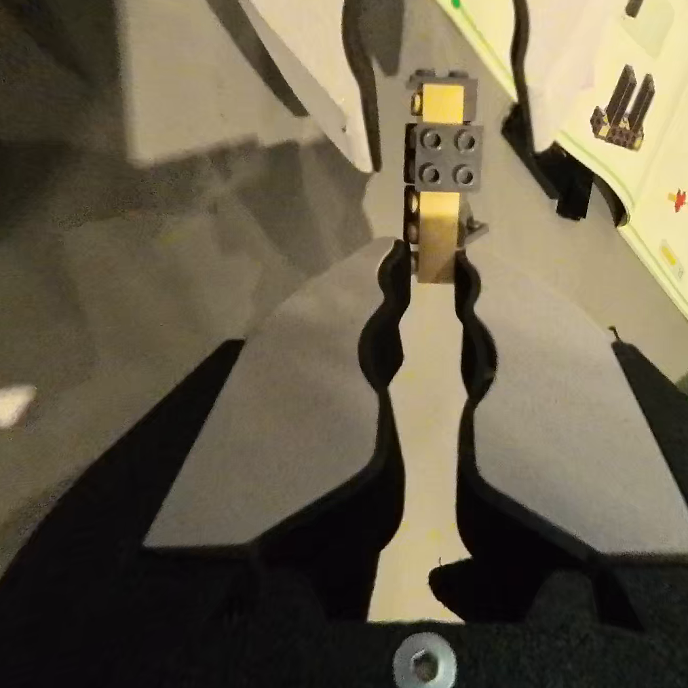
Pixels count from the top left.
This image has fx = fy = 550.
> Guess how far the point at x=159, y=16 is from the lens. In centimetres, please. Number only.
14.8
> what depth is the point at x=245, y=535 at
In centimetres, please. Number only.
6.9
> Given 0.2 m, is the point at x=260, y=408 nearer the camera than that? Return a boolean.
true
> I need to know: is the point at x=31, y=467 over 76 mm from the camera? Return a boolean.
true
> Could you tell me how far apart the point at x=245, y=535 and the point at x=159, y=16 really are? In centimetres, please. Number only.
14.0
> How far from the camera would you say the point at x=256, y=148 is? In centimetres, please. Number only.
17.0
